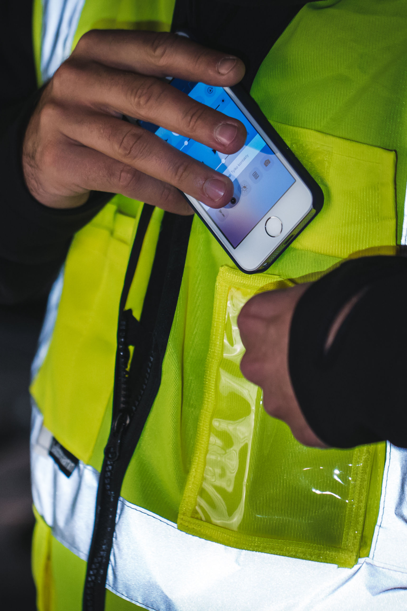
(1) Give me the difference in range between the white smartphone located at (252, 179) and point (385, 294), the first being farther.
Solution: 74 mm
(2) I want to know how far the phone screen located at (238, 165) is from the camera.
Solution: 291 mm
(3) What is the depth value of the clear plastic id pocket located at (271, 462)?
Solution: 280 mm
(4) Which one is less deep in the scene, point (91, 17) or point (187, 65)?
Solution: point (187, 65)
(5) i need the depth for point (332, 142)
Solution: 271 mm
